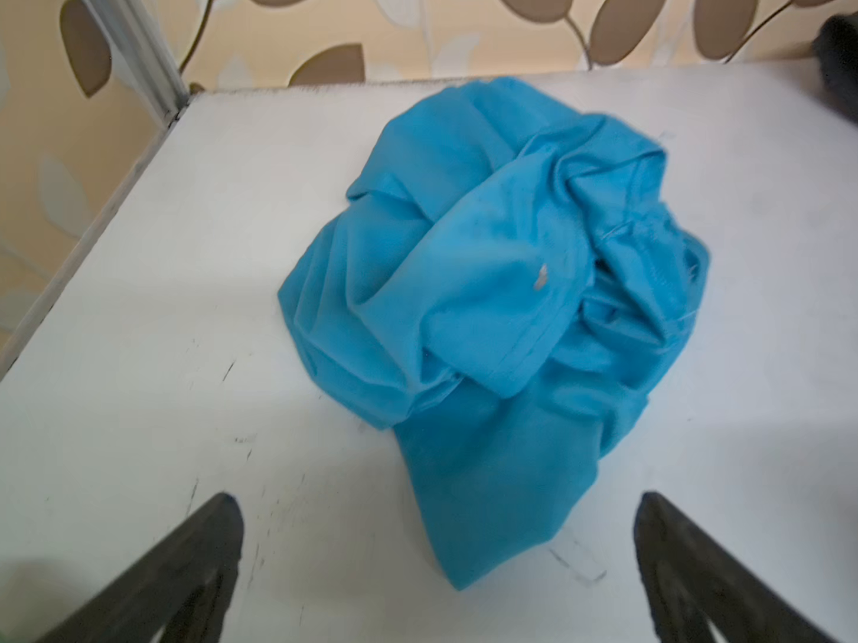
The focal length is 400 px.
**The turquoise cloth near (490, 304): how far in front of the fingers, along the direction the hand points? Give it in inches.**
4.4 inches

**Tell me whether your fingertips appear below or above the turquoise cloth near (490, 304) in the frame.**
below

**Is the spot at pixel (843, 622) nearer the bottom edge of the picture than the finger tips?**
yes

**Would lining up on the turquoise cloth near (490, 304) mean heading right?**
yes

